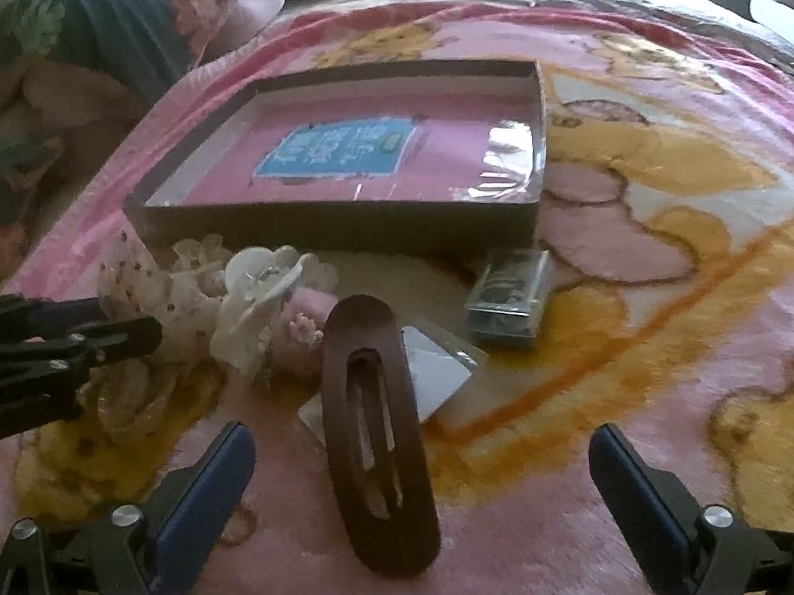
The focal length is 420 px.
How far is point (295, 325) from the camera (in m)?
0.167
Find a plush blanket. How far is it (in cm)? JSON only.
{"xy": [748, 305], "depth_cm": 18.2}
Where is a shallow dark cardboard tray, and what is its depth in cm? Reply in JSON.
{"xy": [461, 229], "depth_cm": 20.7}
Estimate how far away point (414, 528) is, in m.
0.125
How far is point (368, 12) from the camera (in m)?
0.571
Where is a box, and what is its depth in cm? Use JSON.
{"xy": [424, 155], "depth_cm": 28.7}
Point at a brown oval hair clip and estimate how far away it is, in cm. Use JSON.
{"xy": [378, 468], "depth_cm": 13.4}
